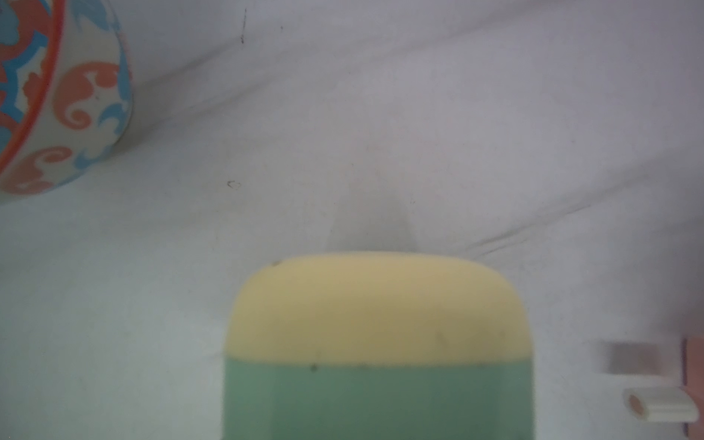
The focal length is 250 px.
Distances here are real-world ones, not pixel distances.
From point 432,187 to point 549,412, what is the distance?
4.38 inches

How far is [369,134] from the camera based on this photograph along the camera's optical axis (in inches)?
4.61

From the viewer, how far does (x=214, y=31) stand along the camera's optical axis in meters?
0.121

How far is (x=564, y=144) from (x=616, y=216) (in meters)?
0.039

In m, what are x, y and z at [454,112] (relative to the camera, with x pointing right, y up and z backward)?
(0.048, 0.046, -0.114)

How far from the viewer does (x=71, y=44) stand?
77 mm

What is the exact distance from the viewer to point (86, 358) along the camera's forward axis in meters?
0.124

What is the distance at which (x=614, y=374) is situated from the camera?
0.354 ft

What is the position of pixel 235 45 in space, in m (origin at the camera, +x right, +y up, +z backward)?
(-0.054, 0.076, -0.121)

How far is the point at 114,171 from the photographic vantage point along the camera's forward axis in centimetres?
12.4

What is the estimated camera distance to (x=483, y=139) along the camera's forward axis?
0.113m

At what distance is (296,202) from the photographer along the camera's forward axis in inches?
4.70

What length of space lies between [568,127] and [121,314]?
223 mm

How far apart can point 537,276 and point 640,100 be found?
0.088 metres

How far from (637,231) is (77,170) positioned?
23.3 centimetres

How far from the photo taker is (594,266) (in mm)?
109

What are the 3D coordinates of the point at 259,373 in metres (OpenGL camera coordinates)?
(-0.038, -0.060, -0.107)

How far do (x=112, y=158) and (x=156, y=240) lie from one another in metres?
0.042
